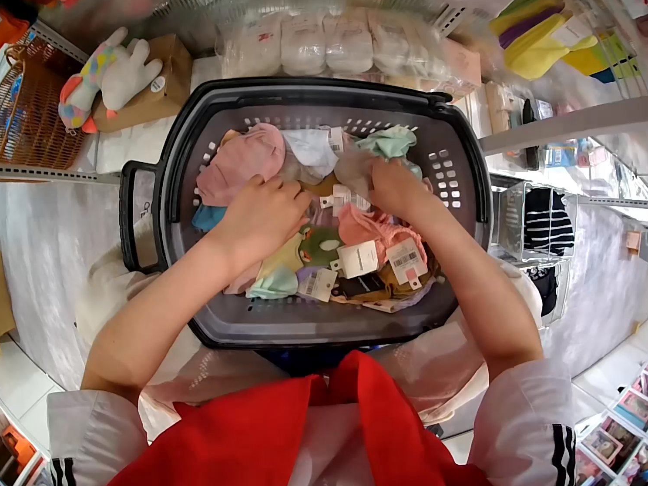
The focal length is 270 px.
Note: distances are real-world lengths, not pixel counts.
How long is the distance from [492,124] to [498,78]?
0.501ft

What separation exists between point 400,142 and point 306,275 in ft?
0.90

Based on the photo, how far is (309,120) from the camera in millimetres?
391

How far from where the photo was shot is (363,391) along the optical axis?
0.21 metres

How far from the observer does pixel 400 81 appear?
1.342 ft

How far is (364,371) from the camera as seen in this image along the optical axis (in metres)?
0.23

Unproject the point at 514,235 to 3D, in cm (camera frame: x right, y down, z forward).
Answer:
(58.9, -2.5, 68.1)

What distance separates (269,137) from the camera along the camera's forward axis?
38.1 centimetres

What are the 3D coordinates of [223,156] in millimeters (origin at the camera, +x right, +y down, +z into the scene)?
(-160, -137, 390)

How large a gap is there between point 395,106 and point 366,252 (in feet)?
0.79

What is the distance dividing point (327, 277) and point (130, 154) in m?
0.56

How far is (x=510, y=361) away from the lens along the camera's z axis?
0.686 ft

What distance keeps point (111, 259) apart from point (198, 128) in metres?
0.22

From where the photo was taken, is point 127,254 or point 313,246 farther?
point 313,246

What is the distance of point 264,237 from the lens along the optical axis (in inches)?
10.30

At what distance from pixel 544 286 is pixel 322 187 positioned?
0.79 m

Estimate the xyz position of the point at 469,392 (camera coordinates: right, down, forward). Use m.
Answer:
(0.204, 0.210, 0.293)

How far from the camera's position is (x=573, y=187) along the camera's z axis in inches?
24.37

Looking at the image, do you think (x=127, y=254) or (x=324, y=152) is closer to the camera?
(x=127, y=254)

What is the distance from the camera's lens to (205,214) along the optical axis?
15.12 inches
